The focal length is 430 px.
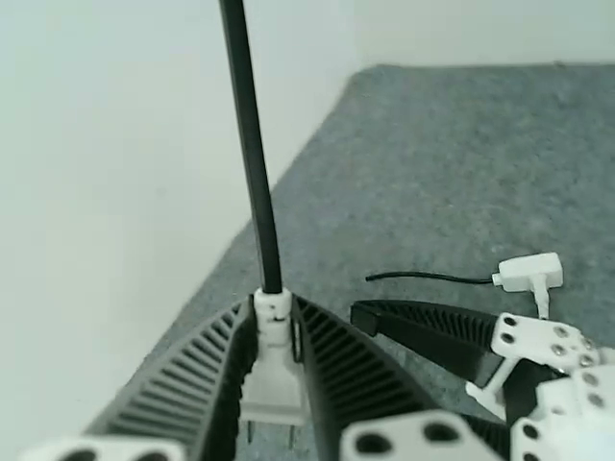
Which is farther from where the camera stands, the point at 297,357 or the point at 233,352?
the point at 297,357

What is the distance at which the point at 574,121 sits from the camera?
516 mm

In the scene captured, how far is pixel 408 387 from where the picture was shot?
0.087m

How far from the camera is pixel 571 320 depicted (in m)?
0.379

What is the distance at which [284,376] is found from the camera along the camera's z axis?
0.125 metres

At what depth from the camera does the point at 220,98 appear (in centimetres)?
52.9

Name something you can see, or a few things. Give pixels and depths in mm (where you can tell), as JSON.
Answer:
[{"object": "white two-prong plug", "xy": [271, 369], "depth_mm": 124}, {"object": "thin black cord", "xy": [428, 276]}]

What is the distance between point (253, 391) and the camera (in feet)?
0.413

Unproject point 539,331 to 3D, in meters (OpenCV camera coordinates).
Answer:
(0.093, 0.040, 0.175)

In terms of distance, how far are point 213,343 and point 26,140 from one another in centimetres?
36.7

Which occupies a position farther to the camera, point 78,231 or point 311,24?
point 311,24

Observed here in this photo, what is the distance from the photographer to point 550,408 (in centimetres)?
14.7

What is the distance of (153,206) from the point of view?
0.493 m

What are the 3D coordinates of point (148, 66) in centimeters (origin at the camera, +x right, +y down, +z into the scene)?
(-16.2, -16.9, 44.6)

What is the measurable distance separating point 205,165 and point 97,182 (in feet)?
0.438

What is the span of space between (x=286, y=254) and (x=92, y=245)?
0.217 metres

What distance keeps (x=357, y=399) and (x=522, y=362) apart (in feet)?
0.387

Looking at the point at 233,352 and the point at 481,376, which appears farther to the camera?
the point at 481,376
